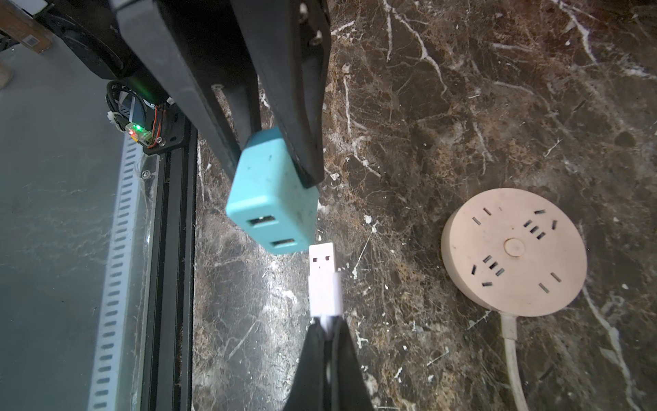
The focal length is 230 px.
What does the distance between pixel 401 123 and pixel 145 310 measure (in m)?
0.377

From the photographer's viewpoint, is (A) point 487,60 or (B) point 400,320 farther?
(A) point 487,60

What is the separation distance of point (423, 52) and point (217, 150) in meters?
0.311

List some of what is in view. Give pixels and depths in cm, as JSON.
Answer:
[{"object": "teal plug adapter", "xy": [273, 199], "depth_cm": 8.6}]

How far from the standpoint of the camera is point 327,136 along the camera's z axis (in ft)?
0.970

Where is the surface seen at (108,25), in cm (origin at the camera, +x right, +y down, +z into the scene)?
(-24.4, -18.6, 25.5)

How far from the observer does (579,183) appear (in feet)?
0.735

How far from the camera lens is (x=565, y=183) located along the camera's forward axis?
22.6cm

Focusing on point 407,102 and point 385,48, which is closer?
point 407,102

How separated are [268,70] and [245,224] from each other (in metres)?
0.056

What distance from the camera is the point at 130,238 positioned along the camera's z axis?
31.2 cm

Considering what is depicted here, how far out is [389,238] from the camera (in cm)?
24.5

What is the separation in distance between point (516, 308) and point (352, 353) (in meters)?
0.181

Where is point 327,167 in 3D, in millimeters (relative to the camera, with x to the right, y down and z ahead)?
(0, -42, 283)

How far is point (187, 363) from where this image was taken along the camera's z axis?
0.252 metres

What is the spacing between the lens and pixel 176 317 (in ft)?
0.884

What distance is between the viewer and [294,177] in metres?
0.101

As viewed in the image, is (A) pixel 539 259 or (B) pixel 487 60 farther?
(B) pixel 487 60
